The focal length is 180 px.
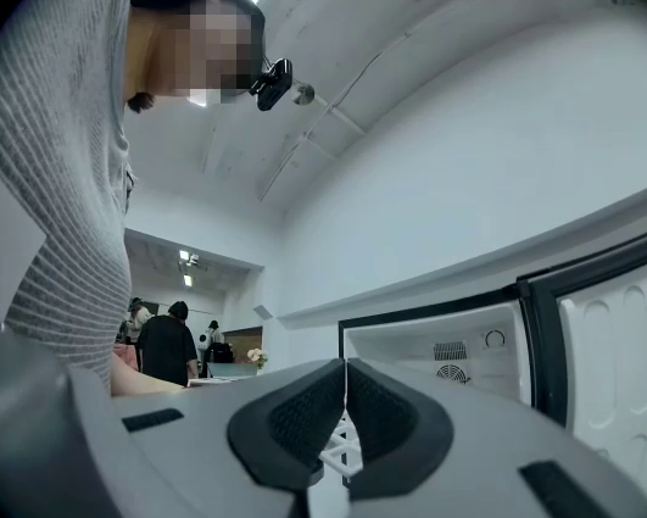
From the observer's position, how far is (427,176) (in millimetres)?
995

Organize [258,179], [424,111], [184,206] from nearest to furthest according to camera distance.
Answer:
[424,111]
[184,206]
[258,179]

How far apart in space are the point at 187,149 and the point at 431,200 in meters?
3.103

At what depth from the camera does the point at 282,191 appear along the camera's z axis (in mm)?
2674

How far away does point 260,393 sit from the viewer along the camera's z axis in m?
0.065

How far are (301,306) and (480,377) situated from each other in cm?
160.7

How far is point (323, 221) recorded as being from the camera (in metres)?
1.879

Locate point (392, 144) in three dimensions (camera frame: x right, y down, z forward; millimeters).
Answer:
(555, -962, 1341)

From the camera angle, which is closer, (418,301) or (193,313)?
(418,301)

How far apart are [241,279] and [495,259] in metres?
4.835

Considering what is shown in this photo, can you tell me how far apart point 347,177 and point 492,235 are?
142.0 cm

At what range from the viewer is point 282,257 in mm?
2567

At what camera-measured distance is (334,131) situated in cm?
176.3

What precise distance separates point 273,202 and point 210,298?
13.157 feet

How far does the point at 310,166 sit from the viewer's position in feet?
7.382

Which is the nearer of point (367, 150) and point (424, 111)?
point (424, 111)

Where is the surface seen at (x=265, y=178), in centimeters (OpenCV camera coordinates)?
(-88.3, -120.2, 263.2)

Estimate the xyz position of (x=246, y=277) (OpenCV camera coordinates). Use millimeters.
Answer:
(-1789, 410, 4163)

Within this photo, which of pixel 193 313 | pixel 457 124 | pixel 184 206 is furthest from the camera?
pixel 193 313

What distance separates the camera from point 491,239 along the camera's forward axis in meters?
0.632

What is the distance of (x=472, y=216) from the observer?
28.61 inches

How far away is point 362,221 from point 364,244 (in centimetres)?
20.9

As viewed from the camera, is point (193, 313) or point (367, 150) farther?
point (193, 313)
